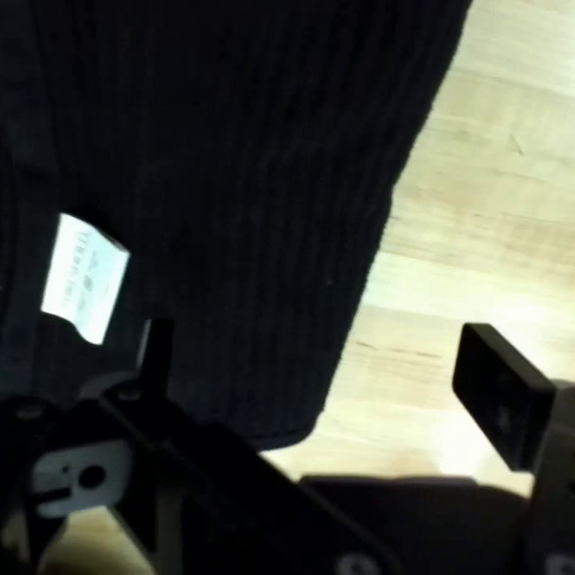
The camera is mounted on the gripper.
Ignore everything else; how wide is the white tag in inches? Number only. 1.1
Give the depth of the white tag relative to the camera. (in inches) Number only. 9.0
